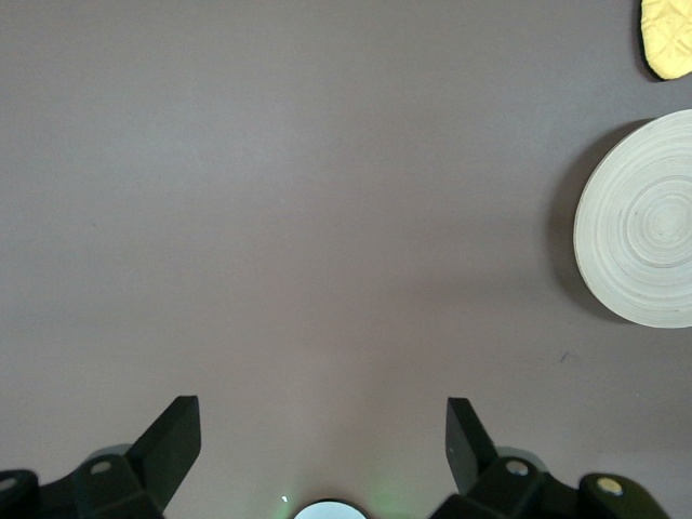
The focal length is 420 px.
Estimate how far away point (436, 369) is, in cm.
66.0
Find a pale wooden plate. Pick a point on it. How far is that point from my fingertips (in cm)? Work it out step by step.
Where the fingertips would meet: pixel (323, 422), depth ≈ 16.4 cm
Pale wooden plate: pixel (643, 223), depth ≈ 59.6 cm
Ahead = object depth - fingertip depth = 59.6 - 16.4 = 43.2 cm
Right of the fingertips ≈ 43.3 cm
Down from the fingertips ≈ -12.1 cm
Total distance = sqrt(ahead^2 + right^2 + down^2) = sqrt(43.2^2 + 43.3^2 + (-12.1)^2) = 62.4 cm
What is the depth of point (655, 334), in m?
0.644
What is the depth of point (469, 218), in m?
0.612
